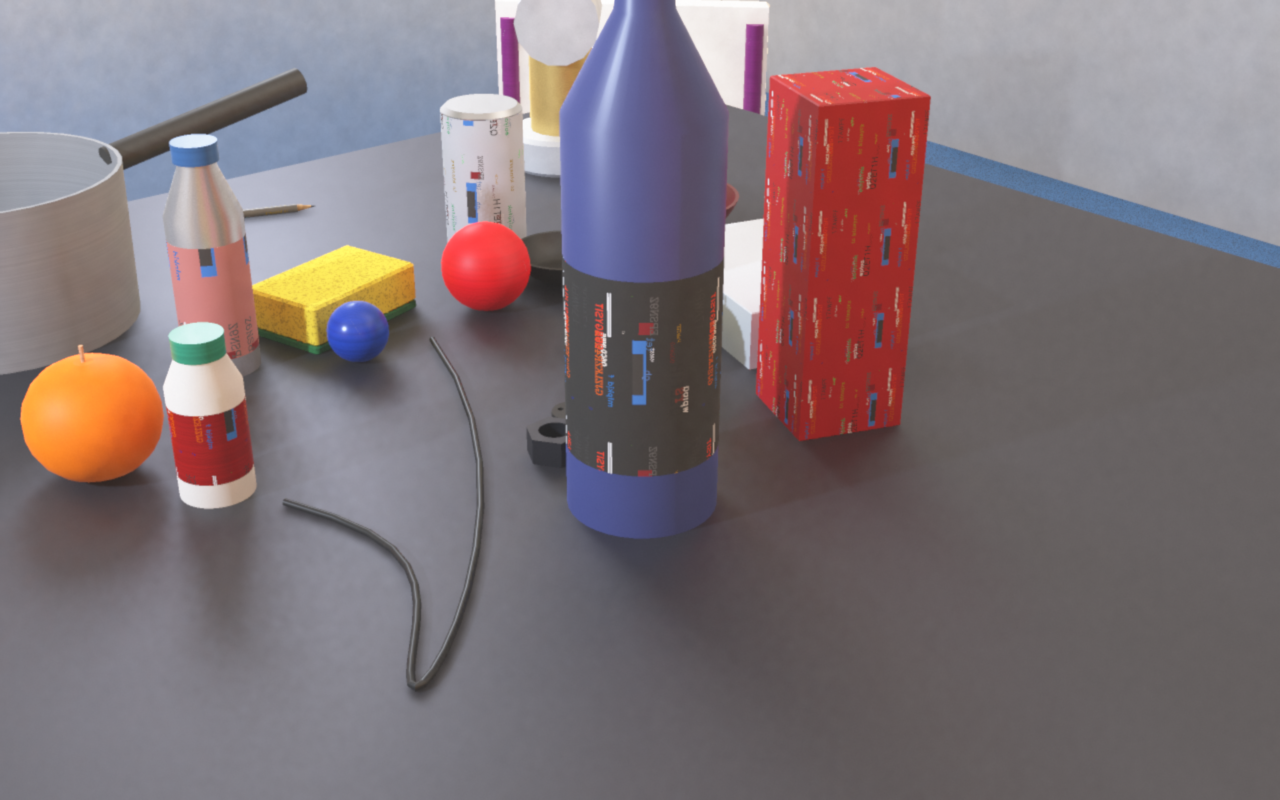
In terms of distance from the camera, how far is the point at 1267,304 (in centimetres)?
113.9

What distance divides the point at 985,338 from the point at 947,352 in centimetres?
4.1

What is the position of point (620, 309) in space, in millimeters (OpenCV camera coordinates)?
(-10, -47, 772)

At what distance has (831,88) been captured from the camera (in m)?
0.872

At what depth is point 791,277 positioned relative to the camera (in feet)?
2.987

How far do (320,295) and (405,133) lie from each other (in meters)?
3.300

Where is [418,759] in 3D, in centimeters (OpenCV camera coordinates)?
(-10.0, 16.2, 66.5)

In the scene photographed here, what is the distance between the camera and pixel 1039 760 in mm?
666

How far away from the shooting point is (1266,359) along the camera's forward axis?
3.443 ft

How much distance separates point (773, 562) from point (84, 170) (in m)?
0.652

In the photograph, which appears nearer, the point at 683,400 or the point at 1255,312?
the point at 683,400

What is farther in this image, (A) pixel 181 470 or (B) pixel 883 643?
(A) pixel 181 470

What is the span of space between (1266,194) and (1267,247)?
133mm

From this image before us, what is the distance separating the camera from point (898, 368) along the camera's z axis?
936 millimetres

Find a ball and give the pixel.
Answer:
[485, 266]

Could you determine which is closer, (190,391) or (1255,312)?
(190,391)

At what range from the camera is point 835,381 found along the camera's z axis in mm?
925

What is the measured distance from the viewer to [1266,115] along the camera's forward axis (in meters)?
3.654
